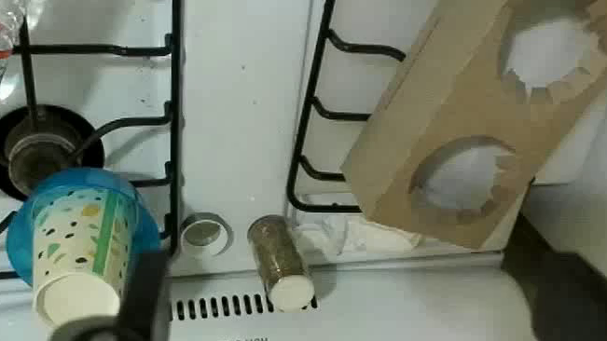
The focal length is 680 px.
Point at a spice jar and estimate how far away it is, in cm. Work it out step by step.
Position in the image: (278, 256)
Endpoints: (258, 271), (302, 257)
Size in pixels = sqrt((302 - 258)^2 + (271 - 257)^2) = 46 px
Real size: about 4.0 cm
Depth = focal length * real size / size in pixels = 680 * 4.0 / 46 = 59.1 cm
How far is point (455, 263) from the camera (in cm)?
72.2
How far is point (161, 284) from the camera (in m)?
0.139
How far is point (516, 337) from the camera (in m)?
0.668
